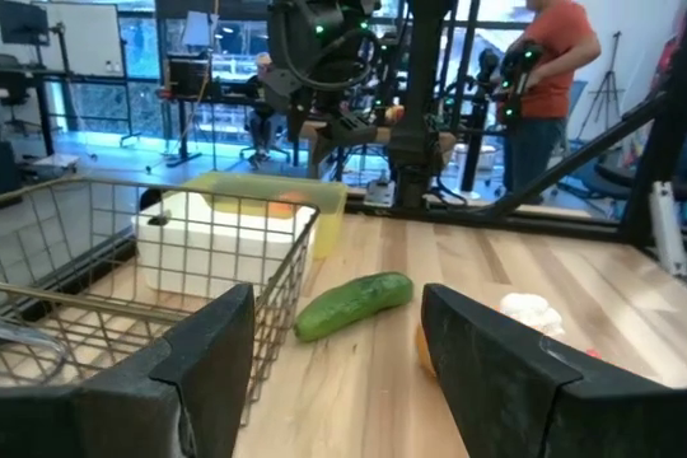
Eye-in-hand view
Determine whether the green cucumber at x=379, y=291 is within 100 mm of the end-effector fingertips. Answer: no
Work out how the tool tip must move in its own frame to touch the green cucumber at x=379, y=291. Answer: right 72 mm, down 149 mm, forward 287 mm
